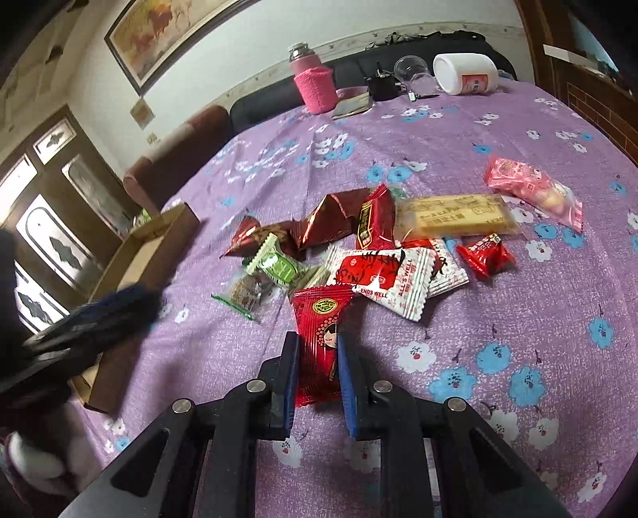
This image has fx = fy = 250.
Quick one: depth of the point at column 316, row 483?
89 mm.
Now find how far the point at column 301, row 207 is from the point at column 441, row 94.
376 mm.
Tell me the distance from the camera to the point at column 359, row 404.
70 mm.
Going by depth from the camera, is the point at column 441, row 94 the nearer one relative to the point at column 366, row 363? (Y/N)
N.
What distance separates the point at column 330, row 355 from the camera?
113 mm.
